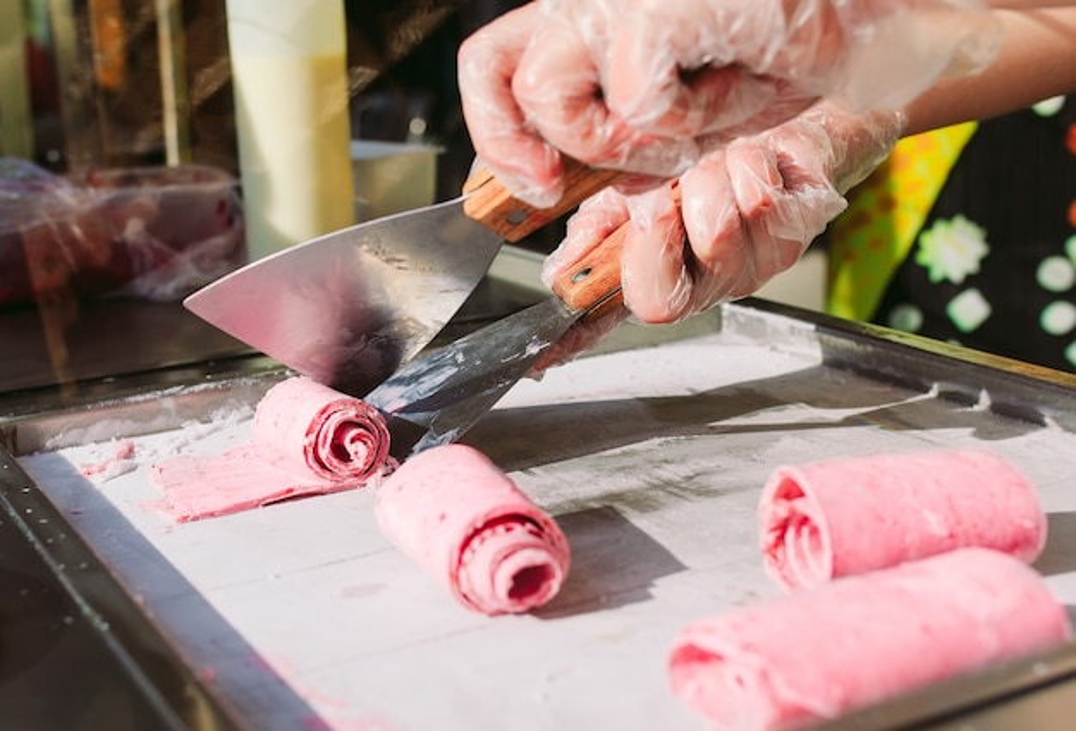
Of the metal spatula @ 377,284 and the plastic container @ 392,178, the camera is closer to the metal spatula.
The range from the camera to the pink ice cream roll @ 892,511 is 49.0 cm.
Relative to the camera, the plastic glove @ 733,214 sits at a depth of 58.8 cm.
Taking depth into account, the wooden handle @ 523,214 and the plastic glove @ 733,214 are 7.3 cm apart.
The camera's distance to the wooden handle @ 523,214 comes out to 56.1 cm.
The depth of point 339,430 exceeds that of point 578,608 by 7.6 cm.
